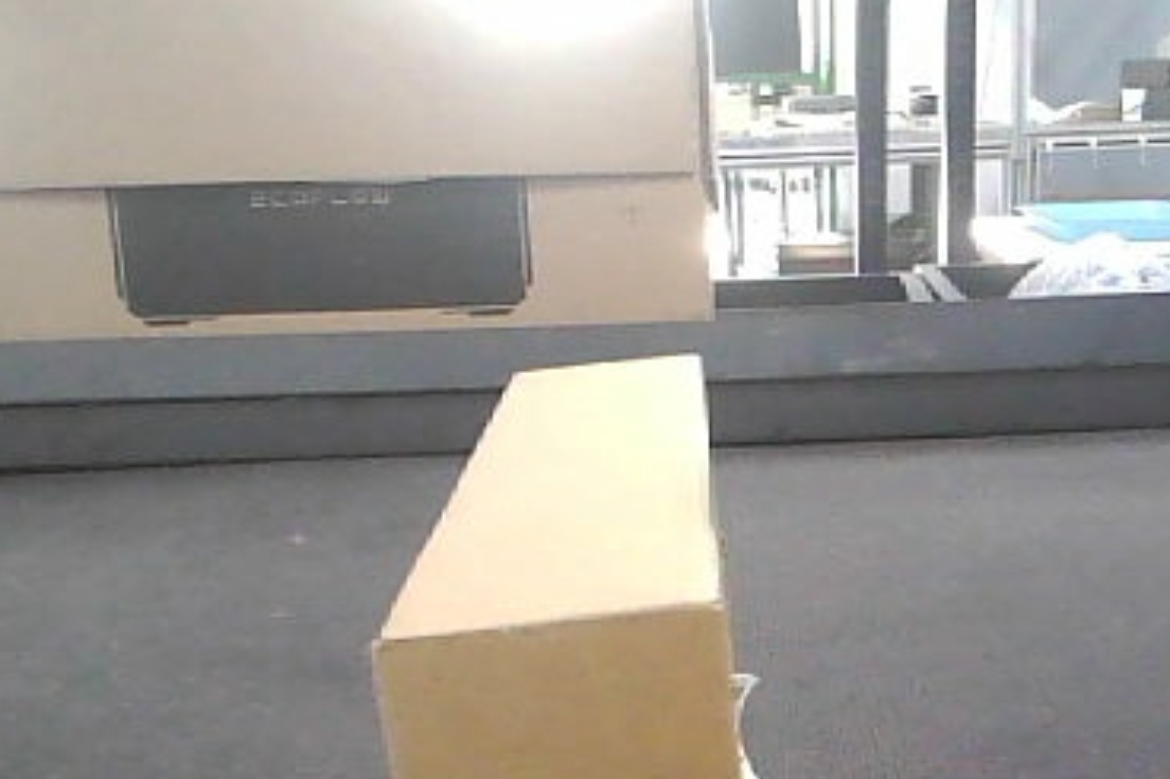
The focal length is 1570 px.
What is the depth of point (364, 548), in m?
0.793
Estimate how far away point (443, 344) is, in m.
0.948
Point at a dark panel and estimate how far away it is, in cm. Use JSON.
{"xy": [322, 249], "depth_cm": 95.9}
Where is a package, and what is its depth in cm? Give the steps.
Position in the image: (567, 682)
Opposite edges: (387, 742), (738, 705)
Apparent size = sqrt((738 - 387)**2 + (742 - 705)**2) = 353 px
Physical size ~ 5.5 cm
Distance = focal length * physical size / apparent size = 1570 * 5.5 / 353 = 24.5 cm
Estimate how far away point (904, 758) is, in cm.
53.7
